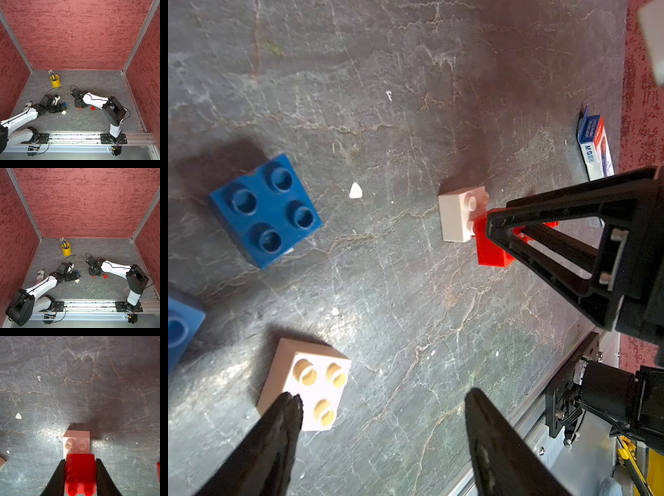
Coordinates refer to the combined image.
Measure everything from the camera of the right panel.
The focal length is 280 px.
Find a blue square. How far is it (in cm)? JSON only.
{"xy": [266, 209], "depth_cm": 10.8}
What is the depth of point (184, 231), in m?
0.108
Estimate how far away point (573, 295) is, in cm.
14.8
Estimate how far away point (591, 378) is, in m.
0.381
